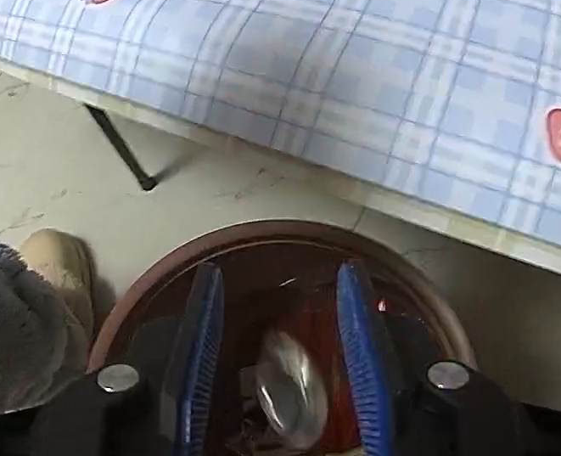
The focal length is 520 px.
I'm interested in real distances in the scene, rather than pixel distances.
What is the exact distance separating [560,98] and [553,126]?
1.6cm

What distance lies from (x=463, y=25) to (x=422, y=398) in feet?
0.65

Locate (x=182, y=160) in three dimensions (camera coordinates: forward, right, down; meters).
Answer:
(0.806, -0.154, -0.104)

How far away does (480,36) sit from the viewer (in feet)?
0.71

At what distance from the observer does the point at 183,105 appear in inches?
9.69

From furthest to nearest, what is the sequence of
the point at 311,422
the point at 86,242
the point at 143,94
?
the point at 86,242 > the point at 311,422 > the point at 143,94

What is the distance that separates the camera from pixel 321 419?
515 millimetres

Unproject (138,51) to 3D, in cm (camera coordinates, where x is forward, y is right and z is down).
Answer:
(25.4, -7.4, -9.0)

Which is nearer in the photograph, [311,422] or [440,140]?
[440,140]

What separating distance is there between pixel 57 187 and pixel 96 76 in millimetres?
622

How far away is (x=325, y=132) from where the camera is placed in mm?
220

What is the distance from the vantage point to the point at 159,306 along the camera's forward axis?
0.39 meters

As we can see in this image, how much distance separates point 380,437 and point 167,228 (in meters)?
0.71

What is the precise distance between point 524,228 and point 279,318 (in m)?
0.36

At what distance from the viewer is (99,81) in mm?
266

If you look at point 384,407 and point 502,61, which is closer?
point 384,407

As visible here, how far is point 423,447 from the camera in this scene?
0.07 meters

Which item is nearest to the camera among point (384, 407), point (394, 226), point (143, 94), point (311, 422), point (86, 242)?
point (384, 407)

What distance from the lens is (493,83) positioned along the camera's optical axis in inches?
8.09

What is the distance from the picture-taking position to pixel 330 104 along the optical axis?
0.22 meters

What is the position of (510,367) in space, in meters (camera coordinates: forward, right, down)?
(0.612, 0.292, 0.187)

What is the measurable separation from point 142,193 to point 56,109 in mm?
276
